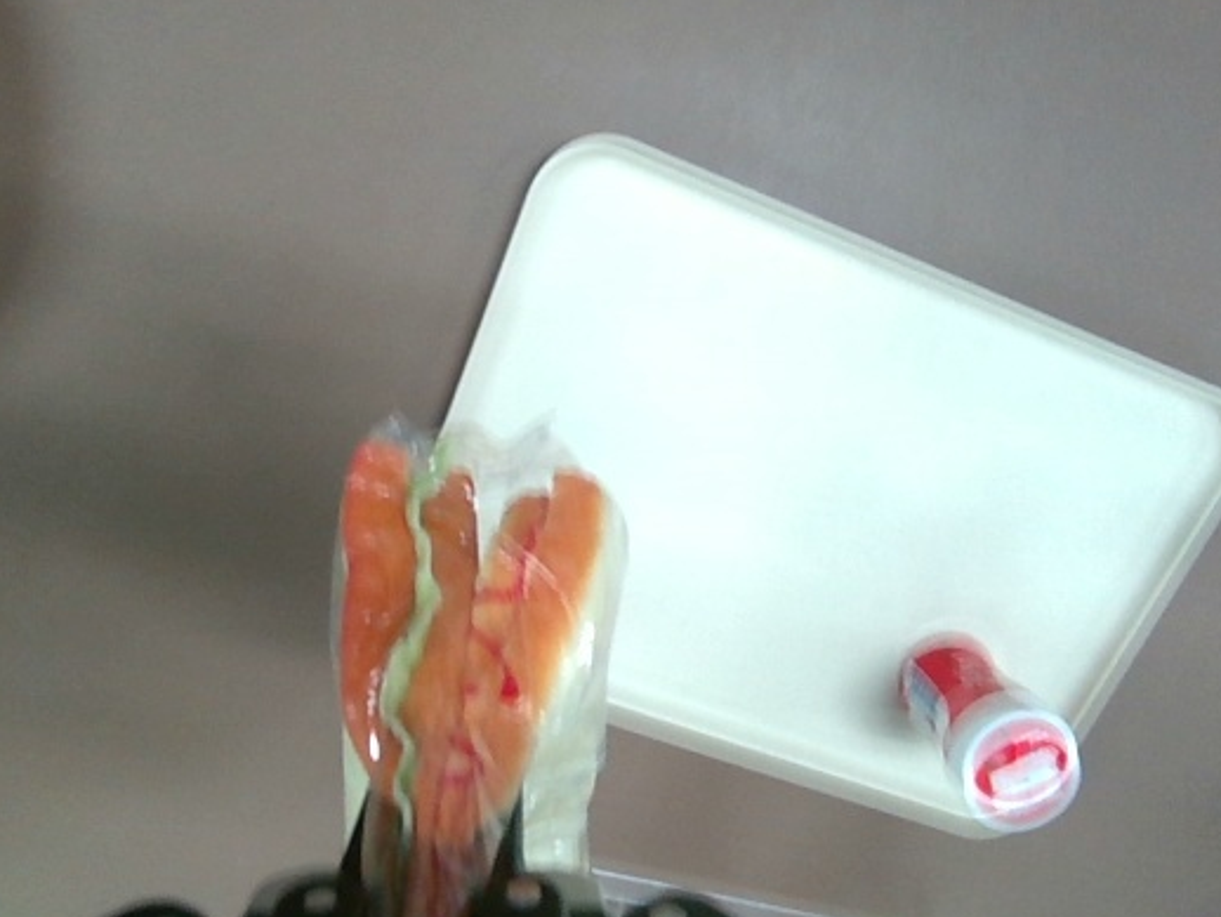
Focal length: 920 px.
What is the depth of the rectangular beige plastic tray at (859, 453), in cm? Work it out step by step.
True span ≈ 38.5 cm
Opposite edges: (468, 366), (1137, 648)
Span in the image = √((1137 - 468)² + (648 - 366)²) = 726 px
Distance = focal length × true span / span in the image = 920 × 38.5 / 726 = 48.8 cm
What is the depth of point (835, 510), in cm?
46.1
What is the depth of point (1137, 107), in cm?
41.4
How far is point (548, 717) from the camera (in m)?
0.150
